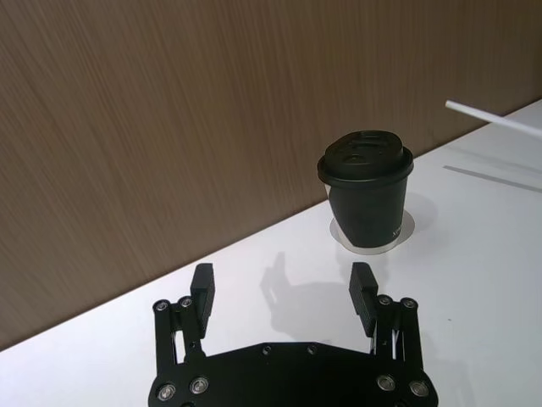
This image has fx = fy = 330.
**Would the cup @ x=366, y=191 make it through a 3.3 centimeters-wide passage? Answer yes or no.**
no

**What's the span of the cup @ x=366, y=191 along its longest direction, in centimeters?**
approximately 11.7 centimeters

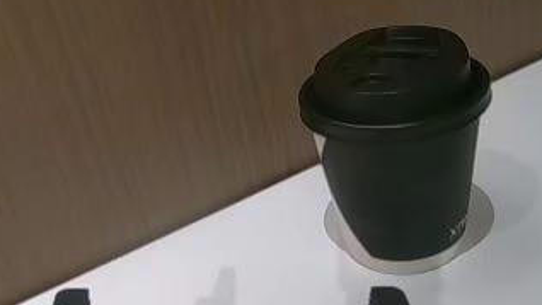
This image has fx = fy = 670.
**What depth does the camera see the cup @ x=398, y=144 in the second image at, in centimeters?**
approximately 29.3 centimeters

